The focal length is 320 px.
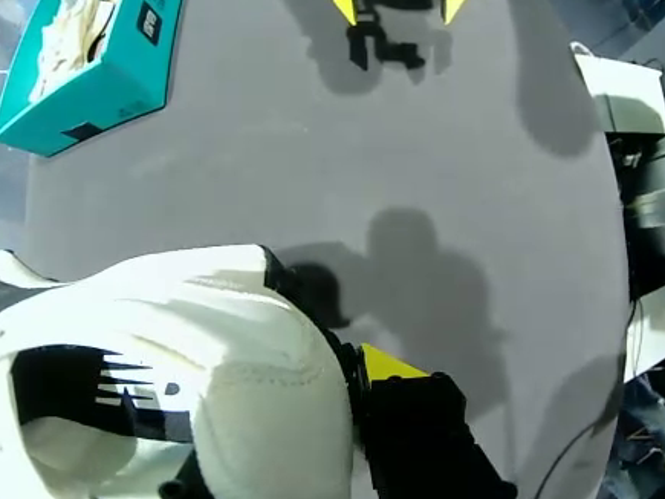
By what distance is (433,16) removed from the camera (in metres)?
0.344

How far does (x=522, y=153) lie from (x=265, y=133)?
0.313 metres

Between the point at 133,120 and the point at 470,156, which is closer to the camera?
the point at 470,156

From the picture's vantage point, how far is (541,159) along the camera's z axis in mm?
330

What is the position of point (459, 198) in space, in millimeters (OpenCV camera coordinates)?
(142, -56, 340)

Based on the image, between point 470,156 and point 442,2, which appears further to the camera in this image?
point 470,156

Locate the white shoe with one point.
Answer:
(179, 322)

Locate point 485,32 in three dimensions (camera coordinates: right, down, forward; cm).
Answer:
(21.0, -29.7, 33.7)

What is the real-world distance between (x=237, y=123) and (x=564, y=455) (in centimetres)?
65.7

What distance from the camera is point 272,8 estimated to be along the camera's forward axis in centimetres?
36.6

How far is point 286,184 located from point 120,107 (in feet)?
0.878

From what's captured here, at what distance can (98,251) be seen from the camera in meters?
0.384

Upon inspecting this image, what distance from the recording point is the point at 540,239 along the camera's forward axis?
1.081ft

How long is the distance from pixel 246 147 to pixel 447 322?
307 millimetres

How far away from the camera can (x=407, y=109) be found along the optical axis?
0.348 m

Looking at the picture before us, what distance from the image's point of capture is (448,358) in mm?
338

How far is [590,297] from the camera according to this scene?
0.319 meters

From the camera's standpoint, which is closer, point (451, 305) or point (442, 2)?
point (442, 2)
